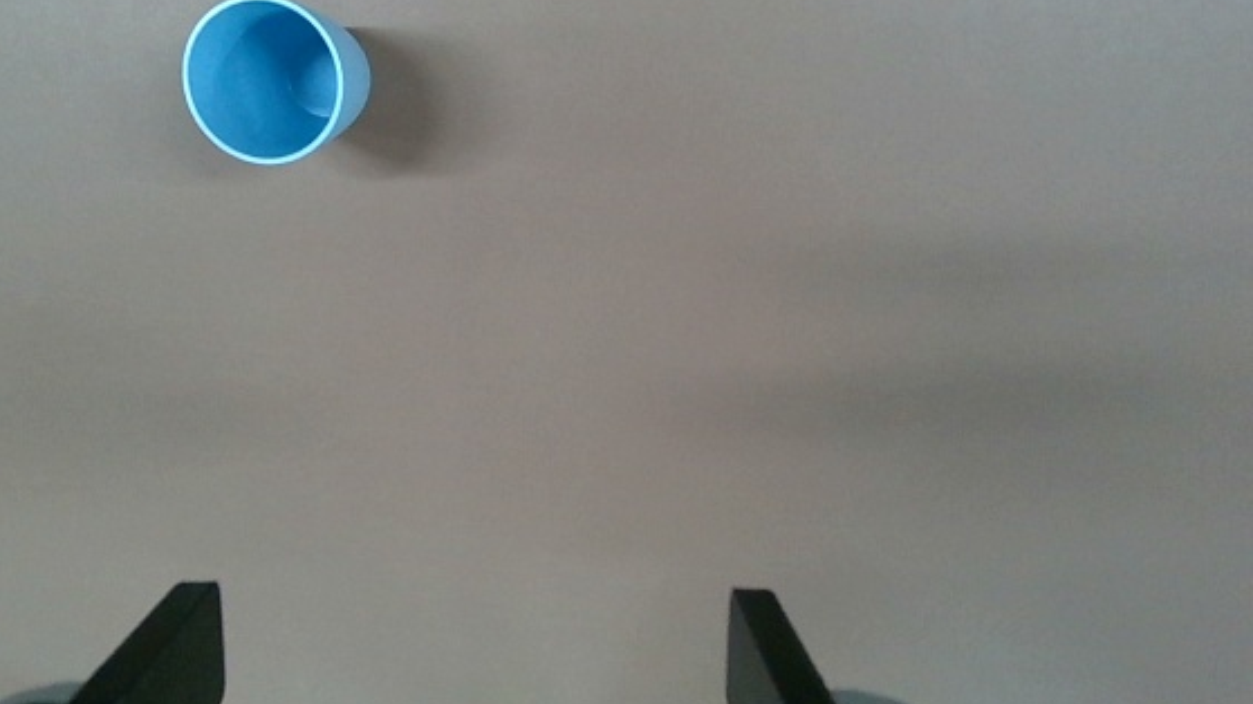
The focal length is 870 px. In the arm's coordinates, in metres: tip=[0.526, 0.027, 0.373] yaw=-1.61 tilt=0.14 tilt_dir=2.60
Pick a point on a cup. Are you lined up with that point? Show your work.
Cup: pixel (274, 75)
Spot straight below the gripper: (557, 246)
Offset right in the image: about -0.162 m
Offset up in the image: about 0.102 m
Image right, in the arm's axes = (cos(yaw), sin(yaw)) = (cos(-1.61), sin(-1.61)) = (-0.039, -0.999)
Image up, in the arm's axes = (-sin(yaw), cos(yaw)) = (0.999, -0.039)
Move = offset right * image right + offset up * image up = -0.162 * (-0.039, -0.999) + 0.102 * (0.999, -0.039) = (0.108, 0.158) m
Target = tip + move = (0.526, 0.027) + (0.108, 0.158) = (0.634, 0.185) m
Length of the move = sqrt(0.108^2 + 0.158^2) = 0.191 m
Lined up (within 0.02 m)? 0.191 >= 0.02, so no
